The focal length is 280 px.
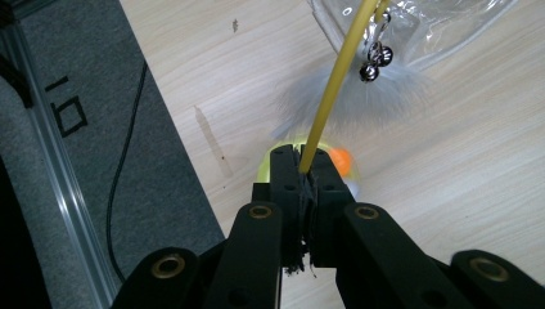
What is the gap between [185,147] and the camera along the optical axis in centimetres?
31.2

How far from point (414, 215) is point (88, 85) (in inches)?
45.04

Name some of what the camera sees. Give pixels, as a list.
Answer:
- yellow wand (330, 97)
- feather (360, 97)

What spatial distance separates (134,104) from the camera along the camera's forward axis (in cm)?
99.1

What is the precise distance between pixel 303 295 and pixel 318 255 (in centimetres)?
23.3

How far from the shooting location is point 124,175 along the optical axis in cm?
97.4

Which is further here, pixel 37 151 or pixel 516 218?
pixel 37 151

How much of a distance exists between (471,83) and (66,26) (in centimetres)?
131.0

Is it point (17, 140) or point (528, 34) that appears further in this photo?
point (17, 140)

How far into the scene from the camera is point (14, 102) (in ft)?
3.394

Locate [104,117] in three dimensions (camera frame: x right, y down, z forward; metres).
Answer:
(-0.601, -0.130, 0.998)

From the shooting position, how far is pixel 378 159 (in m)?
0.291

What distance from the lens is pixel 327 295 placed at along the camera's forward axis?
0.285 meters

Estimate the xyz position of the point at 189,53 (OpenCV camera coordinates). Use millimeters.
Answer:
(-94, -116, 320)

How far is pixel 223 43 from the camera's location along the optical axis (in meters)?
0.317

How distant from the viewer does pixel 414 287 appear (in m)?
0.049

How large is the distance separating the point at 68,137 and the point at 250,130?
3.283 feet
